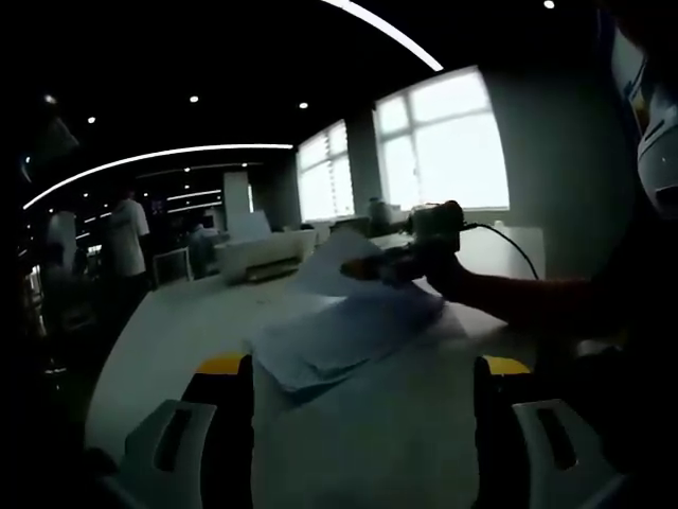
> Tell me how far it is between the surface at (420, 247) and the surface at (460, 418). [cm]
Best guess: 22.2 centimeters.
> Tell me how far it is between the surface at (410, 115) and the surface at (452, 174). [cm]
Best guess: 102.0 centimeters.
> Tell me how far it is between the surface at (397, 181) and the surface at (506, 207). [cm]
Best guess: 151.1 centimeters.
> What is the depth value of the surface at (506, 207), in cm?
194.7 centimeters, roughly.
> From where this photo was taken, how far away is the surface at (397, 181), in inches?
115.6 inches.
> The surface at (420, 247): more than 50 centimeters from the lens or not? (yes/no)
no
